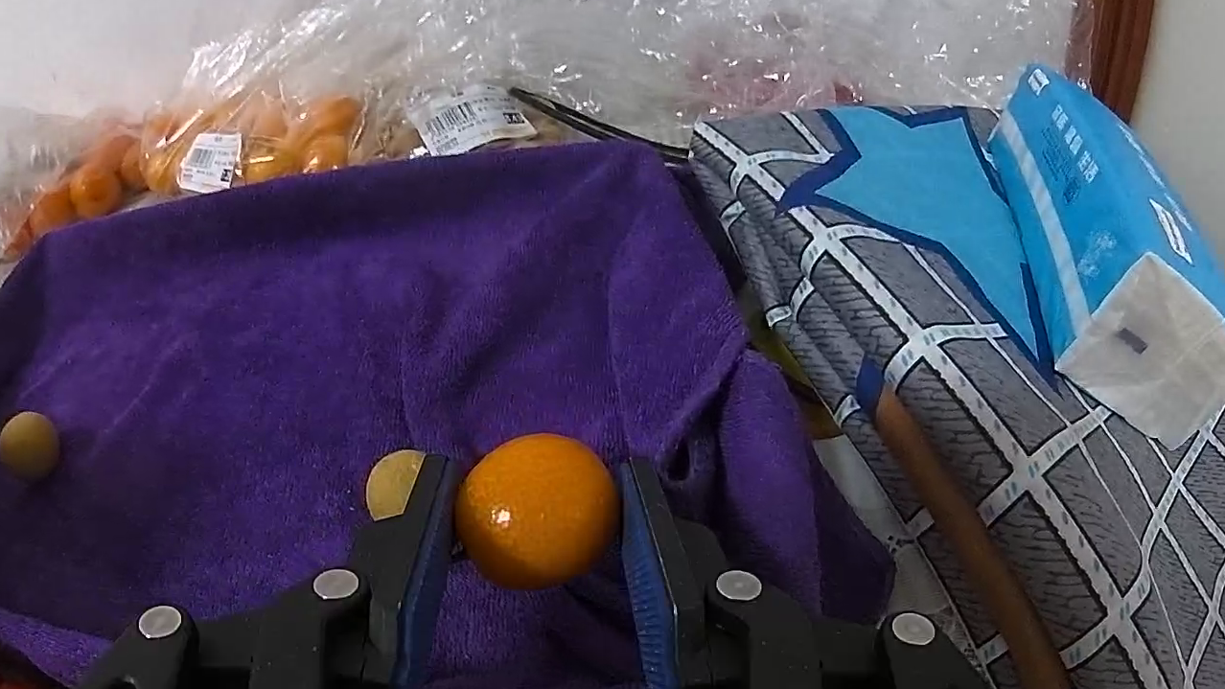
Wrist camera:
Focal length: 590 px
How much jaw opening does the orange fruit at [539, 512] require in m? Format: JSON
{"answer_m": 0.03}
What's the camera's distance to the orange fruit at [539, 512] in m? Format: JSON
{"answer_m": 0.10}
